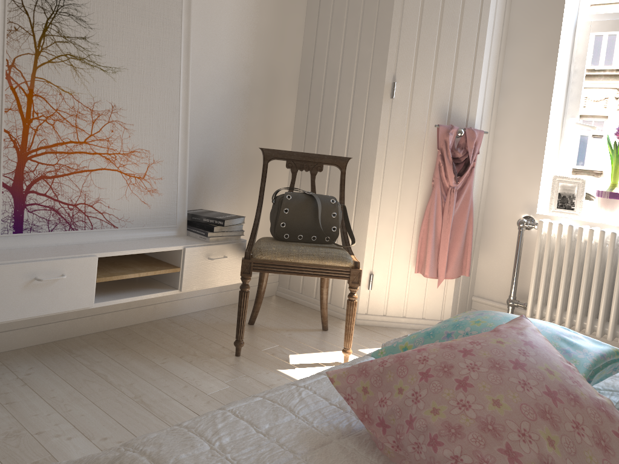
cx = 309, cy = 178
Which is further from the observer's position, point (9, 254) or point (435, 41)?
point (435, 41)

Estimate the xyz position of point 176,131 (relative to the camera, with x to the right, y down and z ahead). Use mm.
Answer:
(-614, -216, 2456)

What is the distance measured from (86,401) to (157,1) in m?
1.64

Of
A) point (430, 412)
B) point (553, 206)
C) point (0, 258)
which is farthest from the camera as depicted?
point (553, 206)

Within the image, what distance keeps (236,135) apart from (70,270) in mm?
1206

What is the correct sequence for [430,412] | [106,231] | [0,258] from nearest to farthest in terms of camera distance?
[430,412], [0,258], [106,231]

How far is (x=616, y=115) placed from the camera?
2.91 m

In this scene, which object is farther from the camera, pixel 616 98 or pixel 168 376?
pixel 616 98

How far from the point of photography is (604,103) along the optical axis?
295 centimetres

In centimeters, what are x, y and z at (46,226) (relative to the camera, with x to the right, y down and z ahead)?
(-99, 18, 201)

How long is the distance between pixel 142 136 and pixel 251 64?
0.83 m

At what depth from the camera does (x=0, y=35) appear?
1883mm

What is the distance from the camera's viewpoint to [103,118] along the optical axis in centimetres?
218

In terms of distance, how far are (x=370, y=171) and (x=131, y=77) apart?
1290mm

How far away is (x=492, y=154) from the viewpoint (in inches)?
121

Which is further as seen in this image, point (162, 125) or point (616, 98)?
point (616, 98)

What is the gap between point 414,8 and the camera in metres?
2.79

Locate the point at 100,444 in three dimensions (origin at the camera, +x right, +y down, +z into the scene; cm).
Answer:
(-61, 77, 155)

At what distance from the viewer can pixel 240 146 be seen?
2.90m

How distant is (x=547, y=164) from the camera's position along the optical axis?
2960 millimetres

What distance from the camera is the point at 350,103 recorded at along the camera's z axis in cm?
295

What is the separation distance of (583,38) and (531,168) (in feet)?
2.65

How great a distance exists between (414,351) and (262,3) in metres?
2.45
